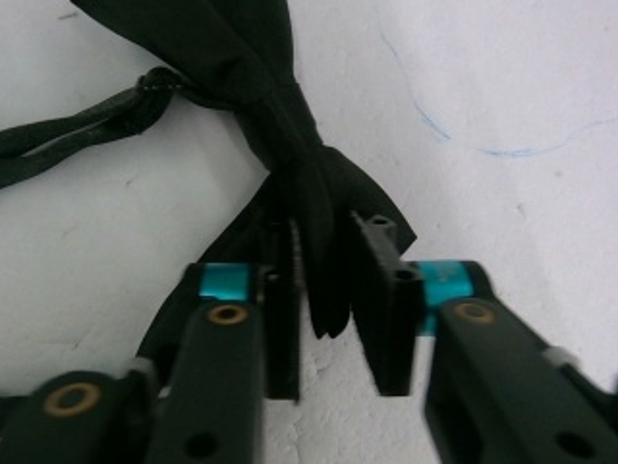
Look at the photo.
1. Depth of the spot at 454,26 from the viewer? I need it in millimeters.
122 mm
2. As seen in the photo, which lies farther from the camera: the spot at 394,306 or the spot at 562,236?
The spot at 562,236
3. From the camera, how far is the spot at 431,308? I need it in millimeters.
71 mm
